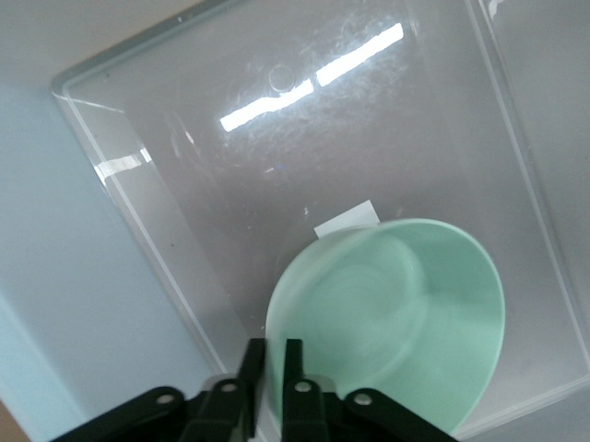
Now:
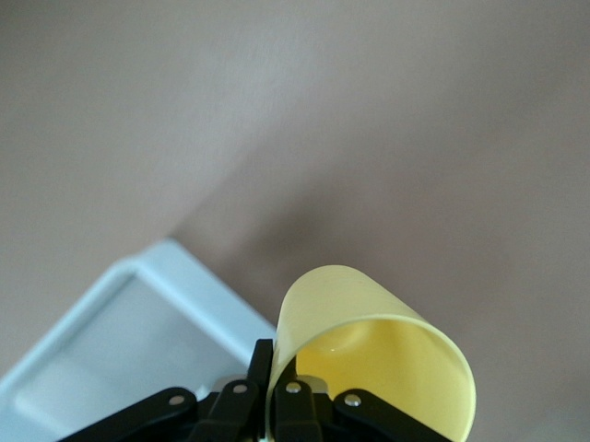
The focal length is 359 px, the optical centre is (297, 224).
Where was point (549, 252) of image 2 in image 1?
out of view
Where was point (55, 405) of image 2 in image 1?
[103, 134]
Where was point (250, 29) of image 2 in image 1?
out of view
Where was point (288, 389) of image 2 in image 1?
on the gripper
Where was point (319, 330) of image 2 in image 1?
moved
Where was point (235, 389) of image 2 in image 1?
on the gripper
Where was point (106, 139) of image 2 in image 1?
out of view
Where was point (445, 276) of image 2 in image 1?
out of view
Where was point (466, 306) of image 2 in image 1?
out of view
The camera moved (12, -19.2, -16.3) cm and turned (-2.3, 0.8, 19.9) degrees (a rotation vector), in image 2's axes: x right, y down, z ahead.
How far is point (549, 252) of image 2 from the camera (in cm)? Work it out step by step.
Same point in image 1: out of view, so can't triangulate
Depth ≈ 36.9 cm
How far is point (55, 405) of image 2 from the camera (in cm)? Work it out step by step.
Same point in image 1: (103, 134)
Lens distortion: small
With the camera's turn undone = (103, 134) rotated by (2.3, -0.8, -19.9) degrees = (73, 192)
Parallax in y = 192 − 405 = -213 px
Pixels from centre = 192 − 224 = -32 px
Depth = (focal length × move down − pixels from centre × move ahead) ÷ parallax = (359 × (-19.2) − (-32) × (-16.3)) ÷ (-213) = (-6892.8 − 521.6) ÷ (-213) = -7414.4 ÷ (-213) = 34.8 cm
